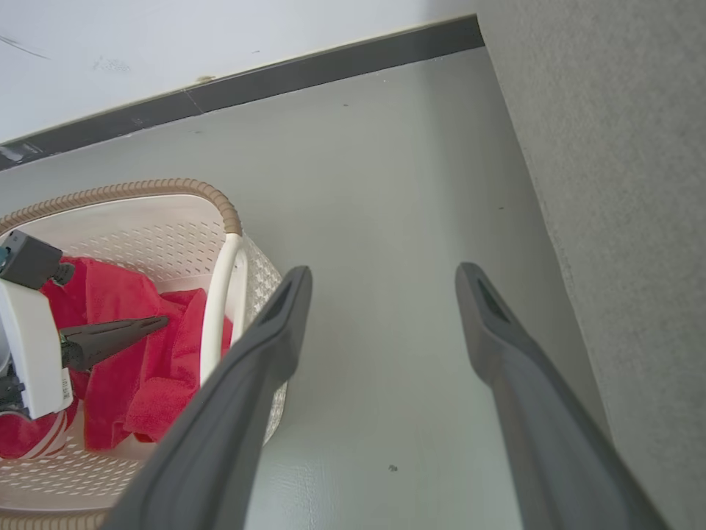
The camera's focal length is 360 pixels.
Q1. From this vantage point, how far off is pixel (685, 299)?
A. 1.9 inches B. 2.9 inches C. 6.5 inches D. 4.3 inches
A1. D.

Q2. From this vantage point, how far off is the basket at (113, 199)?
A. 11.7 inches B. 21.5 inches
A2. A.

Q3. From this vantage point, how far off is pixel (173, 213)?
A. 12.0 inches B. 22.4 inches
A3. A.

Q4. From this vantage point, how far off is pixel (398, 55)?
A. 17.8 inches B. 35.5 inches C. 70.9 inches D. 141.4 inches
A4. A.

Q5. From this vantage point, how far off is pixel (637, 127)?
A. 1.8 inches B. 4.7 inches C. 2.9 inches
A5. B.

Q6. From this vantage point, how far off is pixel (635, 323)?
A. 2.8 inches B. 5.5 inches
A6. B.

